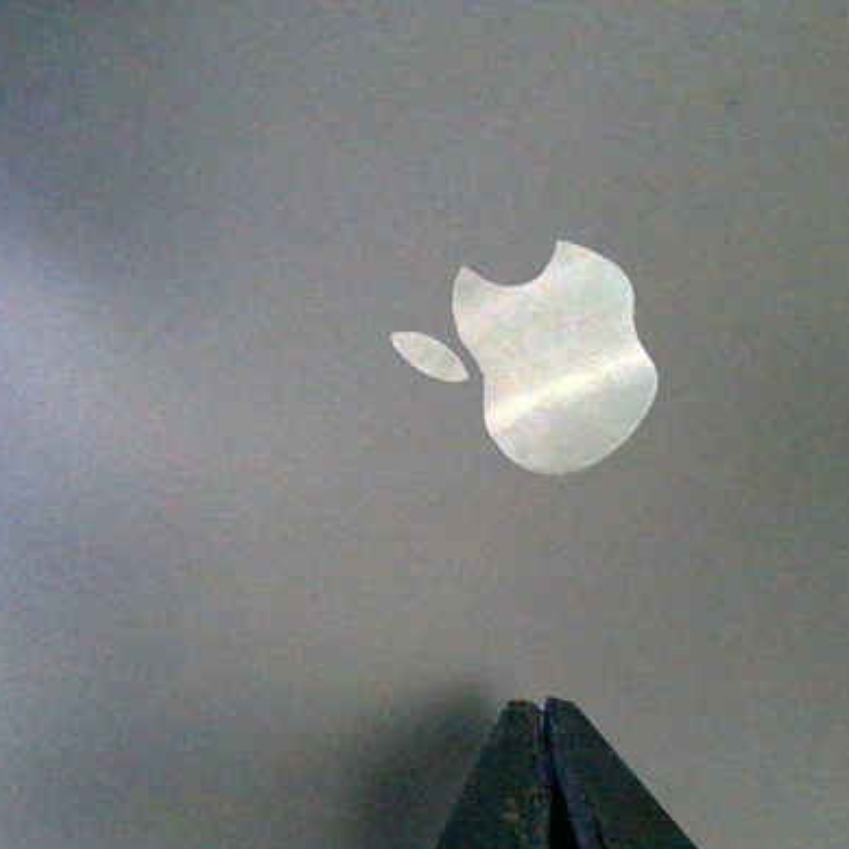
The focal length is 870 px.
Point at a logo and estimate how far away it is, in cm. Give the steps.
Pixel: (555, 361)
Endpoints: (535, 277), (589, 464)
Span in pixels = √((589 - 535)² + (464 - 277)²) = 195 px
Physical span ≈ 2.7 cm
Depth = focal length · physical span / span in pixels = 870 · 2.7 / 195 = 12.0 cm
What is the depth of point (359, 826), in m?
0.10
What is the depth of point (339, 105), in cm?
10.9
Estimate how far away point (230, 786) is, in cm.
9.4
